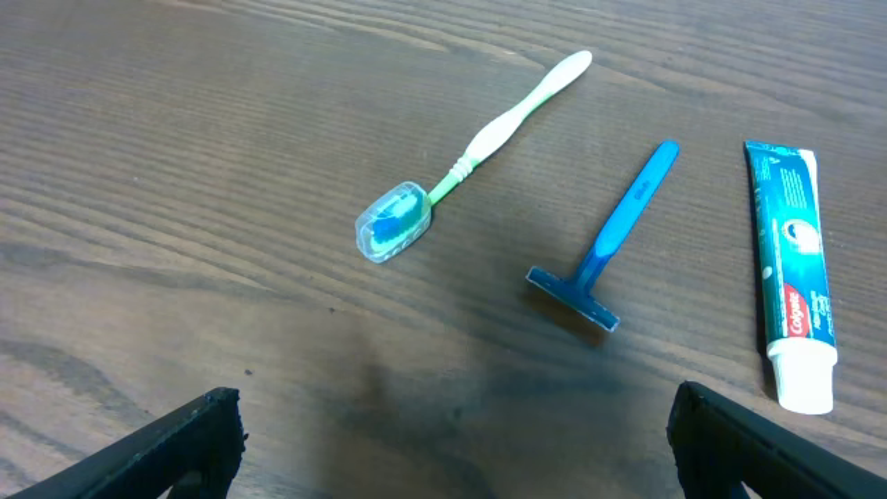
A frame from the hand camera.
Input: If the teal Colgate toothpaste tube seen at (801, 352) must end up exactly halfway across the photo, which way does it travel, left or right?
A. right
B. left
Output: B
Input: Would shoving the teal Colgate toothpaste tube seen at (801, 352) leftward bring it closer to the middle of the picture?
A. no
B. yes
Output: B
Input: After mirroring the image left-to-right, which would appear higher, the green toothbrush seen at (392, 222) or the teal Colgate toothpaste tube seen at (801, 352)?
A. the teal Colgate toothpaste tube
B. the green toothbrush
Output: B
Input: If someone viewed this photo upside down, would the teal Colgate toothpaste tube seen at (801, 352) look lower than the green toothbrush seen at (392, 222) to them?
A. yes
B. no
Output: B
